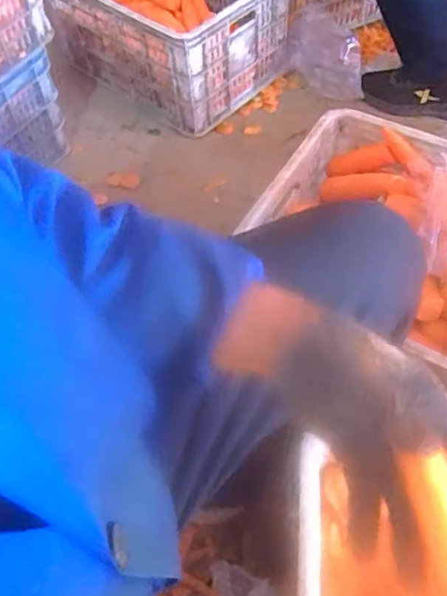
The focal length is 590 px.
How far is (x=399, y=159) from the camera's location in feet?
2.935

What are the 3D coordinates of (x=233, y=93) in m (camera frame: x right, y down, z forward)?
(0.024, -0.473, 1.319)

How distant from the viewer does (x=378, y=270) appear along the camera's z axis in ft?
1.789

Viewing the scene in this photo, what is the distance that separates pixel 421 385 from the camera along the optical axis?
0.357m

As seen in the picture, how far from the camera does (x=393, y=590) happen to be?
23.97 inches

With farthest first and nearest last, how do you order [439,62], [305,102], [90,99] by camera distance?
1. [90,99]
2. [305,102]
3. [439,62]

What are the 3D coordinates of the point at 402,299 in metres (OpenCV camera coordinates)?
(0.161, 0.000, 0.536)

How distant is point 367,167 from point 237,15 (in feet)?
1.576

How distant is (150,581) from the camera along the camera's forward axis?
1.067ft

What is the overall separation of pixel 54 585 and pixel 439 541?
197 mm

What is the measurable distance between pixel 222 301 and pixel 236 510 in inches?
20.93

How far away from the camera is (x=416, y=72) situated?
4.047 feet

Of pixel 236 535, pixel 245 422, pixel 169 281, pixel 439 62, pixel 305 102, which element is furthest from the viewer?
pixel 305 102

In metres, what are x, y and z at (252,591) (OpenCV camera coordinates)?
(0.037, 0.374, 0.809)

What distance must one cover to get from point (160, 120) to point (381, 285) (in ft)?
3.064

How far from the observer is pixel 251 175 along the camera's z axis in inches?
48.78

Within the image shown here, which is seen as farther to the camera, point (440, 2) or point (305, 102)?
point (305, 102)

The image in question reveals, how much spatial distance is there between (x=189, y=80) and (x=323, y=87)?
0.327 metres

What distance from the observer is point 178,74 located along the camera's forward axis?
1164 mm

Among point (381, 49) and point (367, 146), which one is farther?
point (381, 49)

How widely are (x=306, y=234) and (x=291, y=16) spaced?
1013 millimetres

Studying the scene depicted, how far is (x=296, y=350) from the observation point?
0.385 m

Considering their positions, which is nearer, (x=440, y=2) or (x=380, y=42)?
(x=440, y=2)
